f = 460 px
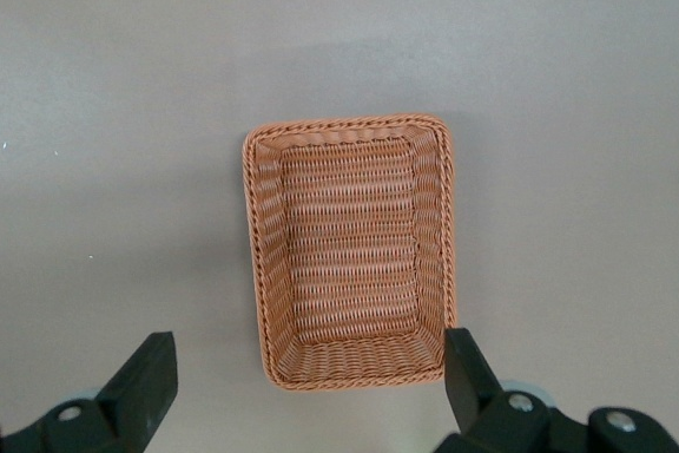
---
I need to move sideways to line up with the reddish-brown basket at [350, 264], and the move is 27 mm right.
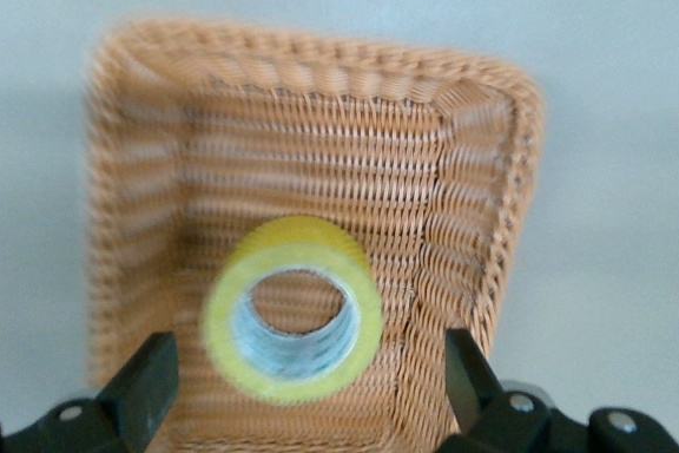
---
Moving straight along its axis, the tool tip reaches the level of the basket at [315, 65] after 105 mm.
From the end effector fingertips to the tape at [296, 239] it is 111 mm.
